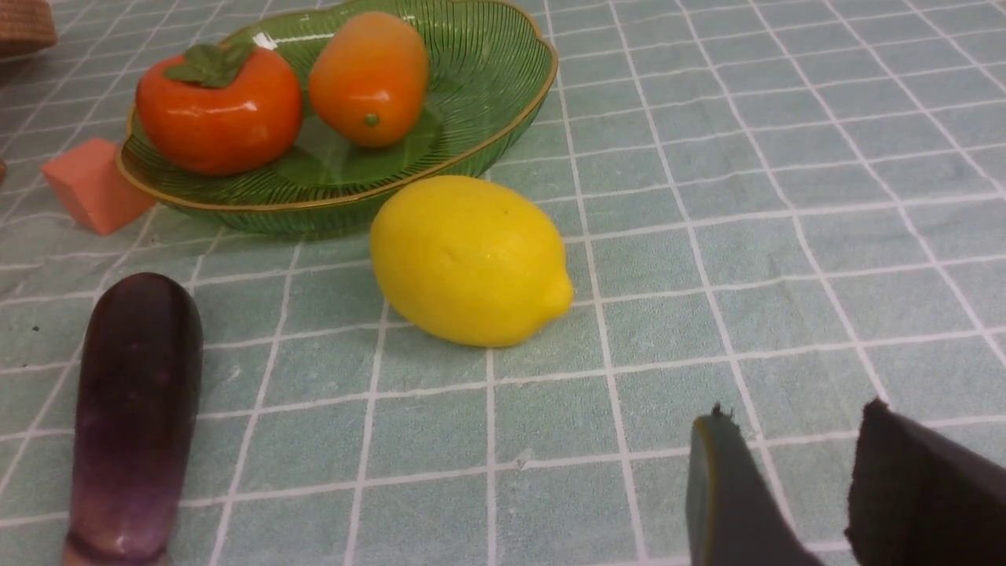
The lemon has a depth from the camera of 26.1 cm.
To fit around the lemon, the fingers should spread 7.6 cm.
